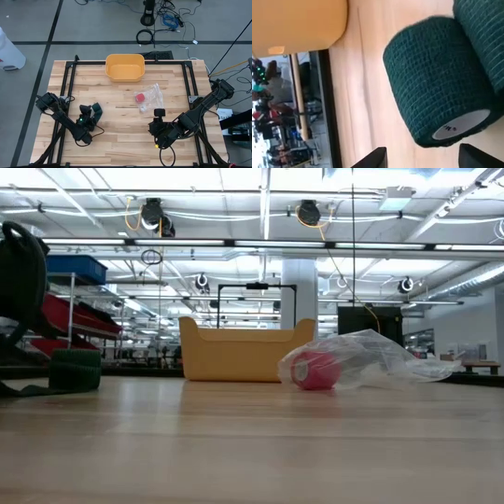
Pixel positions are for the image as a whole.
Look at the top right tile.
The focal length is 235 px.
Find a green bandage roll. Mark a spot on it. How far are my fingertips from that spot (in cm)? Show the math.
Where the fingertips would meet: at (421, 157), depth ≈ 11.0 cm
Green bandage roll: at (445, 82), depth ≈ 9.9 cm
Forward = object depth - fingertip depth = 9.9 - 11.0 = -1.1 cm
Right of the fingertips ≈ 0.9 cm
Down from the fingertips ≈ -3.4 cm
Straight-line distance = sqrt(forward^2 + right^2 + down^2) = sqrt((-1.1)^2 + 0.9^2 + (-3.4)^2) = 3.7 cm
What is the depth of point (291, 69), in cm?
211.9
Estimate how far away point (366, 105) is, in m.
0.286
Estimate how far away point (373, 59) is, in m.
0.246
